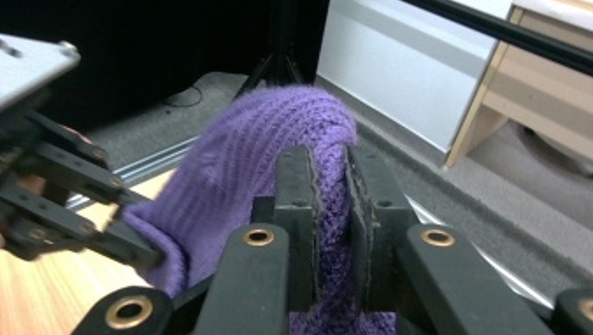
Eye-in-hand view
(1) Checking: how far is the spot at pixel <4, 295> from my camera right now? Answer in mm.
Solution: about 443 millimeters
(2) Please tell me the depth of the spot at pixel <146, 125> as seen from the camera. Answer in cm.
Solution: about 162.6 centimeters
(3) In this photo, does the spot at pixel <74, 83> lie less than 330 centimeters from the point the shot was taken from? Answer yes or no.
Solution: yes
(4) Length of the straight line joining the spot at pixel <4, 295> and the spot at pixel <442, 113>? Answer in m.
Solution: about 1.412 meters
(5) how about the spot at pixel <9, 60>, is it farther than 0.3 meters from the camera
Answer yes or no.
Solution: no
